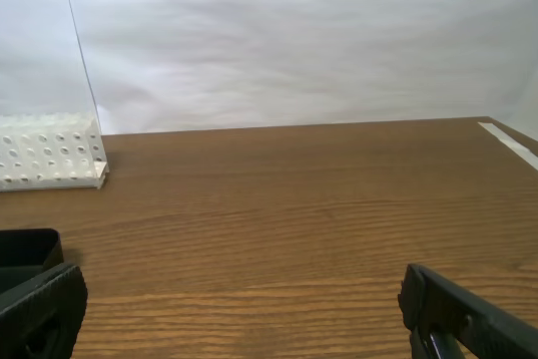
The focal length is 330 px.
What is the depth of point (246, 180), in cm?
47.9
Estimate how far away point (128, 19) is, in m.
0.52
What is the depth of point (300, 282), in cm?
31.8
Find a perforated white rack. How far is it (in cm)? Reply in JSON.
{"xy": [15, 151], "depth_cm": 43.1}
